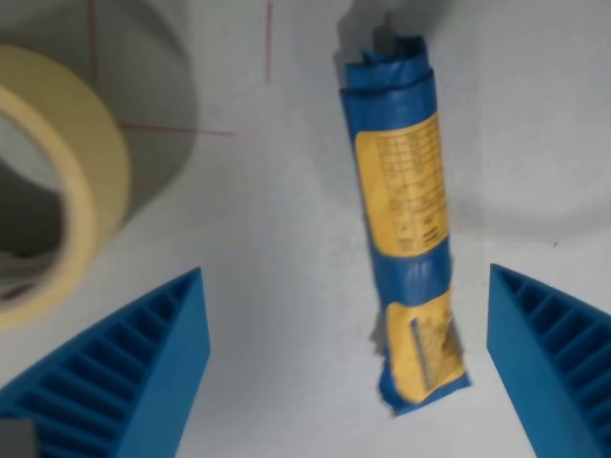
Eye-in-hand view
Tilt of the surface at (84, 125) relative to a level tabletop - 90 degrees
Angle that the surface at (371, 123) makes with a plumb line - 53 degrees
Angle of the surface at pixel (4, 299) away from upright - 6 degrees
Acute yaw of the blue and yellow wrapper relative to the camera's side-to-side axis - 79 degrees
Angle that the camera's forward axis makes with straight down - 21 degrees
